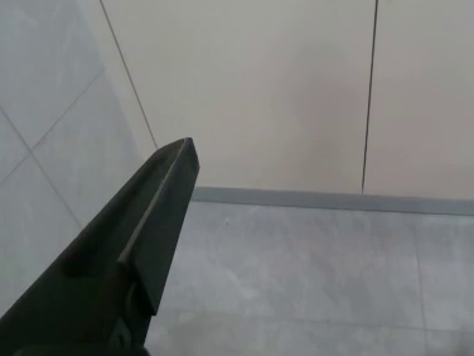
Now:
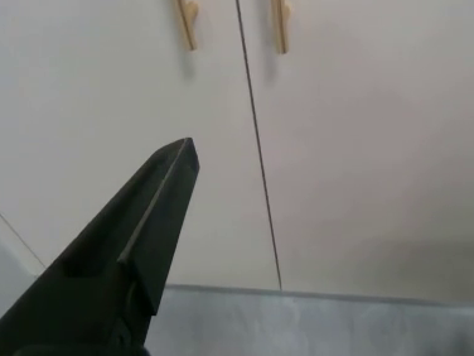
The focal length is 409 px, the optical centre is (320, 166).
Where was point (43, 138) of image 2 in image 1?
[194, 37]
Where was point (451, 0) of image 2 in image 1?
out of view
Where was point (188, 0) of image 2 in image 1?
out of view
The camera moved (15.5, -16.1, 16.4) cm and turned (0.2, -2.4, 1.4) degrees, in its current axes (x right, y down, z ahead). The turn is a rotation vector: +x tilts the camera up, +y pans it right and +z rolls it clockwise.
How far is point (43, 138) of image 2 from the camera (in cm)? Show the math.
Same point in image 1: (194, 37)
Lens distortion: small
Corrected for the turn = (194, 37) rotated by (-0.2, 2.4, -1.4) degrees = (210, 43)
Disparity in x = 210 - 43 = 167 px
Pixels from centre = 210 - 320 = -110 px
Depth = (focal length × move right - pixels from centre × move ahead) / disparity = (409 × 15.5 - (-110) × 16.4) / 167 = (6339.5 - (-1804)) / 167 = 8143.5 / 167 = 48.8 cm
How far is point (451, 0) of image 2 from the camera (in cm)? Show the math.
Same point in image 1: out of view, so can't triangulate
Depth by eye ≈ 31.7 cm
